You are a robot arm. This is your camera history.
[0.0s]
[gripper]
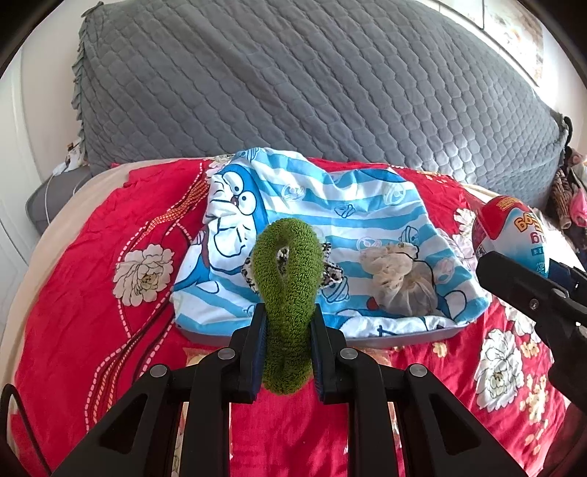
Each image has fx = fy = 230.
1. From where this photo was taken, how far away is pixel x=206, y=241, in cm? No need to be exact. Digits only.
23
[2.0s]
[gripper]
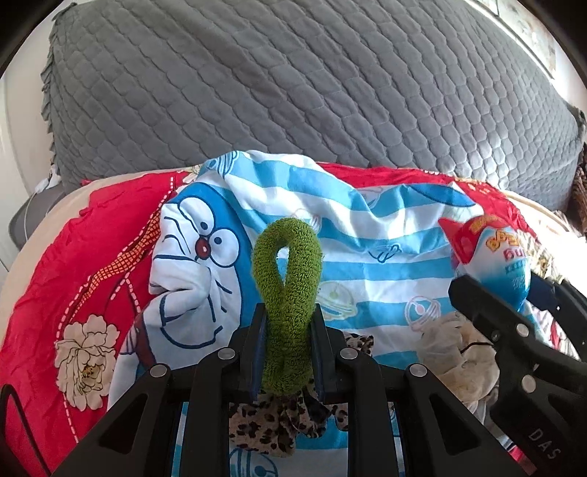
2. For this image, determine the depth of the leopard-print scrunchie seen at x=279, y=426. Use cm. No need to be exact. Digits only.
9
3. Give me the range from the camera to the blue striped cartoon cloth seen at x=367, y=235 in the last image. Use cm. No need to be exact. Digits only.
18
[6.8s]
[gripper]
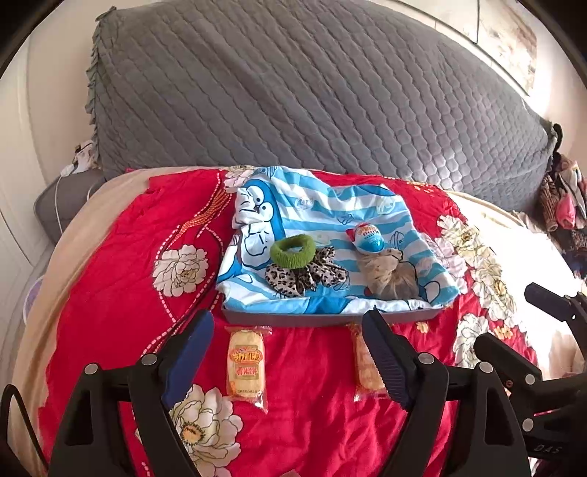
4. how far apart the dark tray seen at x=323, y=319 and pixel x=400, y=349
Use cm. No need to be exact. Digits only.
18
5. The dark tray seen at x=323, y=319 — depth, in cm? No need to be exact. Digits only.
26
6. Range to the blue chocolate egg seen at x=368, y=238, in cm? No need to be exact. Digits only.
33
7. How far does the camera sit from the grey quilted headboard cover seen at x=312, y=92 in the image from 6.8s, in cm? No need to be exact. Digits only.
48
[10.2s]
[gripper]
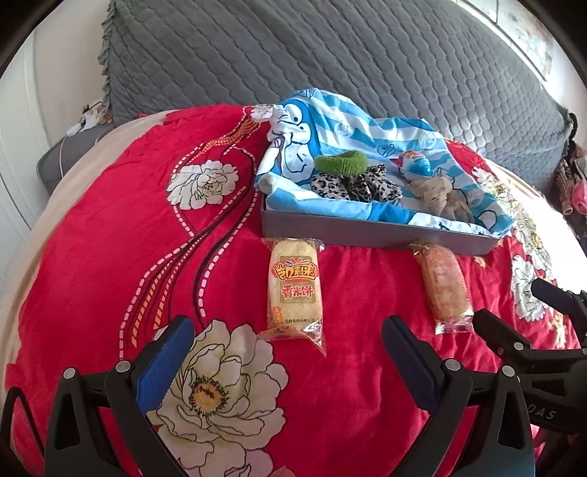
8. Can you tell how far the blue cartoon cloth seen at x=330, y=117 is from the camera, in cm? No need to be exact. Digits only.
30
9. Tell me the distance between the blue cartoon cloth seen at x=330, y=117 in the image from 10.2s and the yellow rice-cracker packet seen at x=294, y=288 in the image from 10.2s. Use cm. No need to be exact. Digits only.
28
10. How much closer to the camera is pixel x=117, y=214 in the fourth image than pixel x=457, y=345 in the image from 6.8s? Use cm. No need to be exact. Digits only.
4
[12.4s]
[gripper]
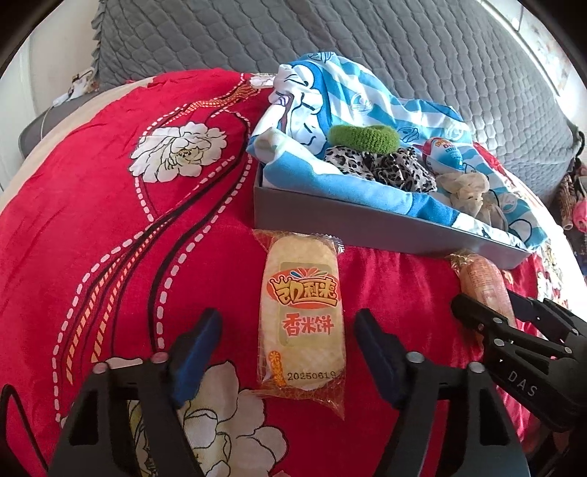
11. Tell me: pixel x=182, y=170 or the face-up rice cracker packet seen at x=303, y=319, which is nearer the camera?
face-up rice cracker packet seen at x=303, y=319
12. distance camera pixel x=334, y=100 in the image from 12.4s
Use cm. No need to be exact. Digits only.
24
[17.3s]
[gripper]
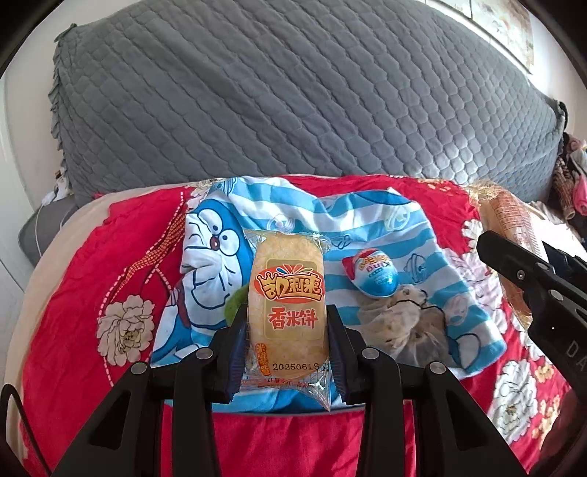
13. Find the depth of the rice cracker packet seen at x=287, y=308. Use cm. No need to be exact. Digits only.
10
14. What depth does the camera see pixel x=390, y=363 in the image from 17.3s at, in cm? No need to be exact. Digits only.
7
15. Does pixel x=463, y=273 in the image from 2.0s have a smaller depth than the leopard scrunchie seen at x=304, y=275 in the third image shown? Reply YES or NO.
YES
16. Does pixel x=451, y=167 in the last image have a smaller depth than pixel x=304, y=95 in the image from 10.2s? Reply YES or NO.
NO
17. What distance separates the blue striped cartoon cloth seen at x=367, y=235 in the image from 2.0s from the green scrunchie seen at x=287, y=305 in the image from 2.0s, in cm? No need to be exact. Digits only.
11
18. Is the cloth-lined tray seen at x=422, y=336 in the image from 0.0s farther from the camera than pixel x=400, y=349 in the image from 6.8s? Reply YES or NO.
YES
